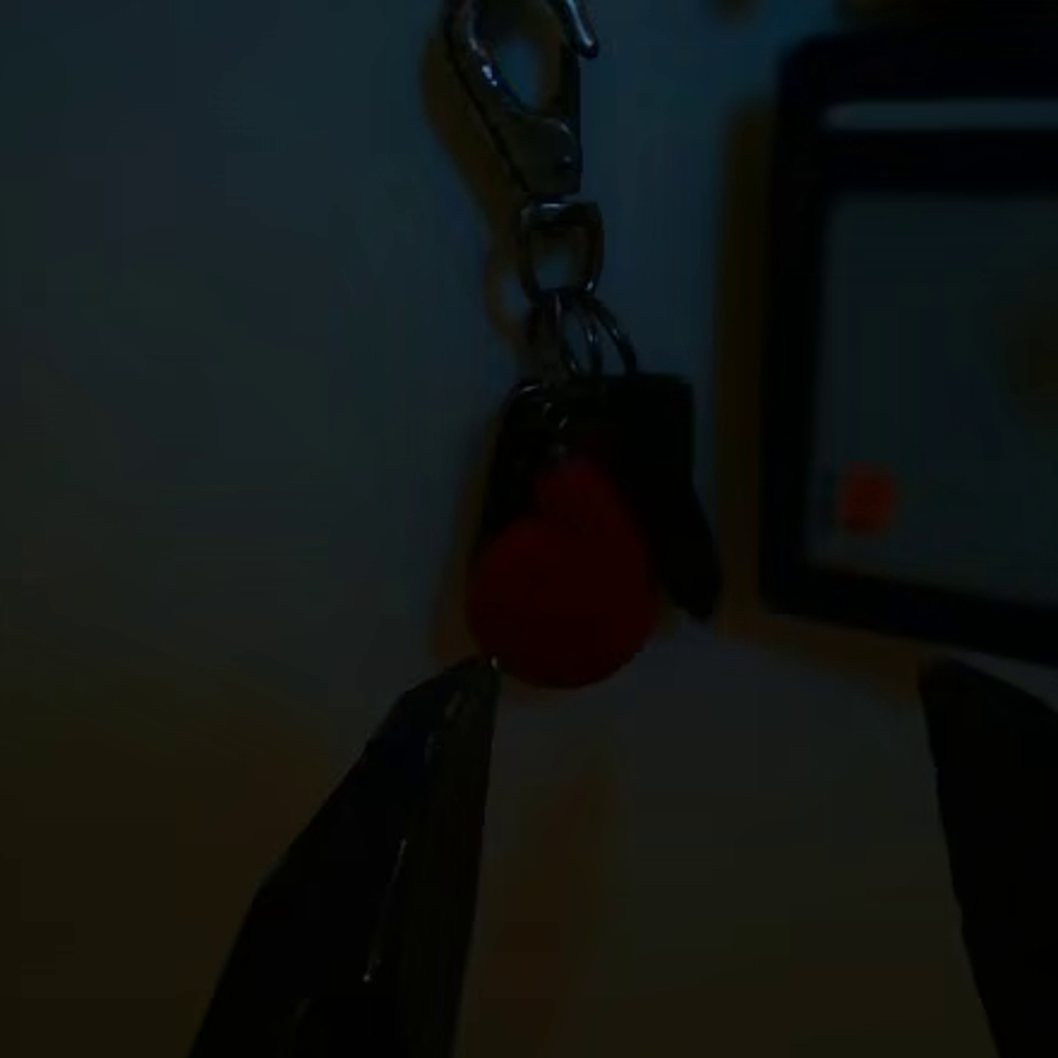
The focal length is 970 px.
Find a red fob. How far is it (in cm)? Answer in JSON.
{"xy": [567, 569], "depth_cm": 15.3}
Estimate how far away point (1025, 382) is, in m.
0.125
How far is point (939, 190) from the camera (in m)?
0.119
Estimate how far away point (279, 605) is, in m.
0.199
